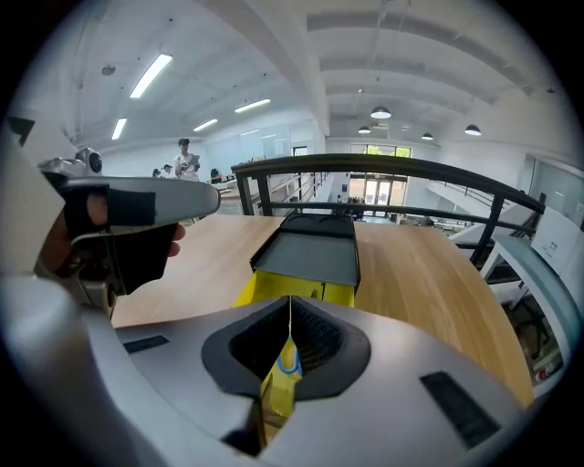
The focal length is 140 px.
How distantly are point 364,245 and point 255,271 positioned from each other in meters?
0.316

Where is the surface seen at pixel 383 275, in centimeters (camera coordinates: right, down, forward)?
(21.5, 10.4, 28.1)

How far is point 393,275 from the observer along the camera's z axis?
0.894 ft

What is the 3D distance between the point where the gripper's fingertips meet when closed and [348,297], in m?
0.191

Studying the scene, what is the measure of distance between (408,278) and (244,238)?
0.504 metres

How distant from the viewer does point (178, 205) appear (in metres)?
0.073

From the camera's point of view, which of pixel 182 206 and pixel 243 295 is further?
pixel 243 295

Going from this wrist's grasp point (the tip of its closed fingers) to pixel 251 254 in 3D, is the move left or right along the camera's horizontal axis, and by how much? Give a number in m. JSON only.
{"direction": "left", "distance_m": 0.113}

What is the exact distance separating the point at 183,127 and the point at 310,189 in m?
5.780

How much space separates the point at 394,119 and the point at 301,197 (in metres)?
5.544

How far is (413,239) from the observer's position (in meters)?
0.381

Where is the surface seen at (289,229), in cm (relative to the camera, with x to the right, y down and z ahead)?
(-0.7, -0.4, 36.5)

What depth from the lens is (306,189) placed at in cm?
229.0

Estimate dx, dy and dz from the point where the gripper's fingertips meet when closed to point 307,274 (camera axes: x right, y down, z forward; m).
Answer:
(0.033, 0.023, 0.129)

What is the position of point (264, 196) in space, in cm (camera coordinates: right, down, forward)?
(-14.9, -18.3, 71.4)

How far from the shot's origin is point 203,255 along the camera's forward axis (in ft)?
1.314

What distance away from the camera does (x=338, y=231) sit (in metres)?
0.332

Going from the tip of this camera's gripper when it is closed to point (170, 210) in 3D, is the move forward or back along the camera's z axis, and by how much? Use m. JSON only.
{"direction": "back", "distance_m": 0.037}

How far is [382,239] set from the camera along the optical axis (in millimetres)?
403

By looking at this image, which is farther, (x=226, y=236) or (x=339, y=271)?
(x=226, y=236)

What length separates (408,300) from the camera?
0.691ft

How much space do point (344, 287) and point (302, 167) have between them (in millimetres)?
514

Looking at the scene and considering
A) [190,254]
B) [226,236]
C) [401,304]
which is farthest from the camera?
[226,236]

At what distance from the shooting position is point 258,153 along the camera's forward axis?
15.790ft

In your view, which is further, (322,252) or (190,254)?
(190,254)

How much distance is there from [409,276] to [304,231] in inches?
11.21

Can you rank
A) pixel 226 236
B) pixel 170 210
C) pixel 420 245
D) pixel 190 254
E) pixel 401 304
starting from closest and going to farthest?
pixel 170 210
pixel 401 304
pixel 420 245
pixel 190 254
pixel 226 236
